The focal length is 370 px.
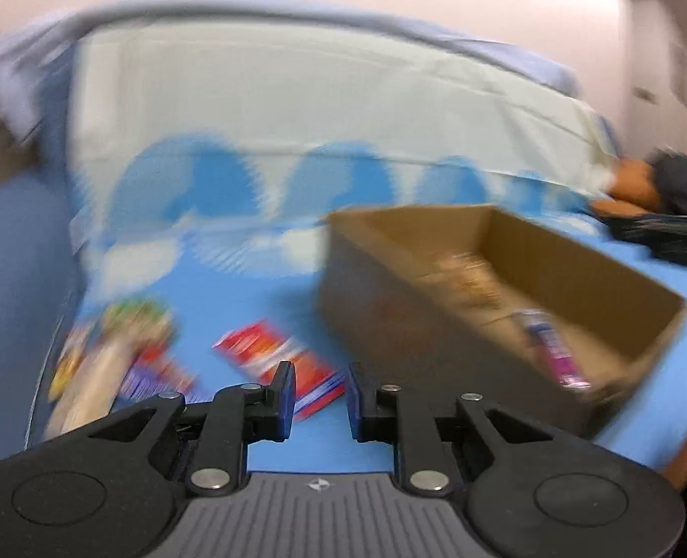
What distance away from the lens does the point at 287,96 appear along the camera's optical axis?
629 mm

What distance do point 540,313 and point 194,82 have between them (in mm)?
645

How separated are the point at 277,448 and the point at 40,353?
0.239 m

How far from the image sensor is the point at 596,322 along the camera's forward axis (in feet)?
1.278

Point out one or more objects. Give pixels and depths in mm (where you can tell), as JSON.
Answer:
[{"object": "blue sheet", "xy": [252, 307], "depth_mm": 464}, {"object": "red packet", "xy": [277, 360]}, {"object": "purple-and-white tube", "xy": [555, 347], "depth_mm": 359}]

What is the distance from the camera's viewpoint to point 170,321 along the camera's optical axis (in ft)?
1.222

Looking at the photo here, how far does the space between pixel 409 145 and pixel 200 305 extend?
22.19 inches

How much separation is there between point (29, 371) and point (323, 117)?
0.634m

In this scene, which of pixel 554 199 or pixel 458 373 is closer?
pixel 458 373

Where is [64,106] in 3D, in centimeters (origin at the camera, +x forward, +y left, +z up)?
(43.2, 45.1, 28.5)

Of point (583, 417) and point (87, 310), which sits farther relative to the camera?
point (87, 310)

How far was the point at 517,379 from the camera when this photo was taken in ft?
0.632

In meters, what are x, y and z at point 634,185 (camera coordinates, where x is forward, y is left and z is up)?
(1.081, -1.131, 0.358)

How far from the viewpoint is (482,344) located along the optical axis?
21.5 centimetres

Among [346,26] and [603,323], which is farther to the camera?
[346,26]

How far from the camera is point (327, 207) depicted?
0.714m

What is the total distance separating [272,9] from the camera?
57.9 cm

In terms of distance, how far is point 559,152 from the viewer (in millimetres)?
1051
